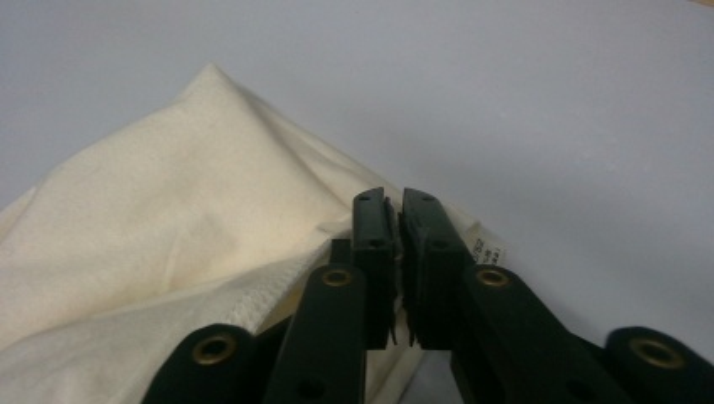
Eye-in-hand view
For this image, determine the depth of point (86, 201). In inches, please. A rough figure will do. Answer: Roughly 5 in from the viewpoint.
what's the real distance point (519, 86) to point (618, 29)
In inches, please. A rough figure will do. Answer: It's about 2 in.
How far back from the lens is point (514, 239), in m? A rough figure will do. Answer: Close to 0.11 m.
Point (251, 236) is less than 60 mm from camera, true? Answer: no
